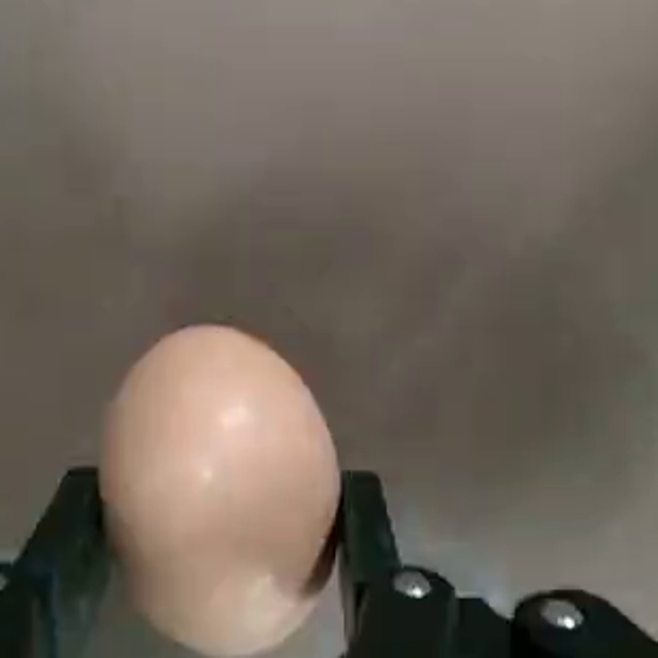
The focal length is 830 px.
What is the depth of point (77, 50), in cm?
17.8
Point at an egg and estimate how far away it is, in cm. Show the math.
Pixel: (216, 449)
Endpoints: (218, 327), (218, 656)
Size in the image = 656 − 327 = 329 px
Actual size ≈ 5.7 cm
Distance = focal length × actual size / size in the image = 830 × 5.7 / 329 = 14.4 cm
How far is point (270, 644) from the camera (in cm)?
14.7
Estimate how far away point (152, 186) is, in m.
0.187
